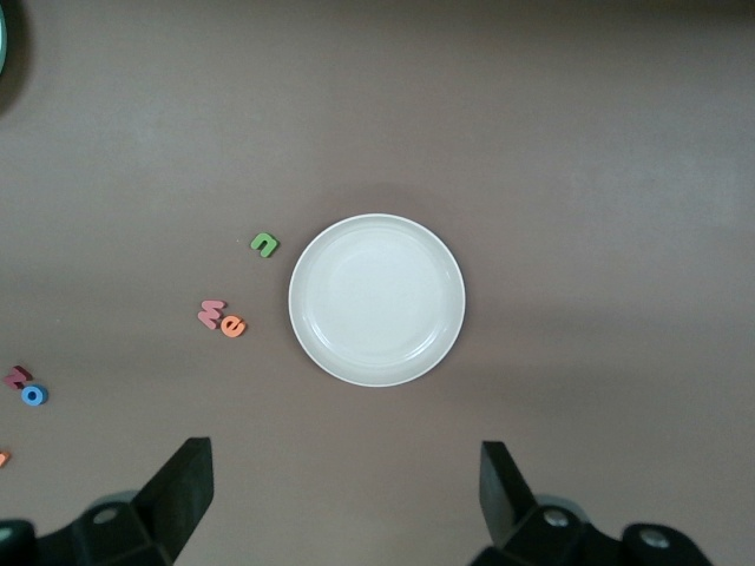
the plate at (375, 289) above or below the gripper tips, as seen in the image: above
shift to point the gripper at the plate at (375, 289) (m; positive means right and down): [+0.009, -0.012]
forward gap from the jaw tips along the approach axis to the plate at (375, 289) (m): 0.369
